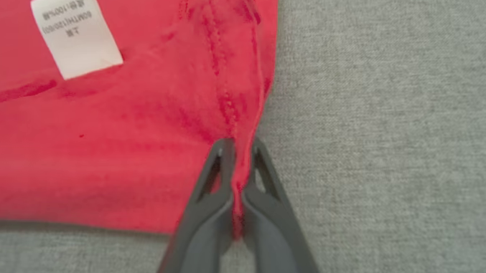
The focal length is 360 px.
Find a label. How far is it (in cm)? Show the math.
Location: (76, 29)
Opposite edges: (47, 45), (104, 19)
Size in pixels = sqrt((104 - 47)**2 + (45 - 19)**2) = 63 px
Physical size ~ 2.4 cm
Distance from the camera = focal length * physical size / size in pixels = 360 * 2.4 / 63 = 13.7 cm
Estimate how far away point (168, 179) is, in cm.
11.8
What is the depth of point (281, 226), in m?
0.071
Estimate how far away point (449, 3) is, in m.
0.161
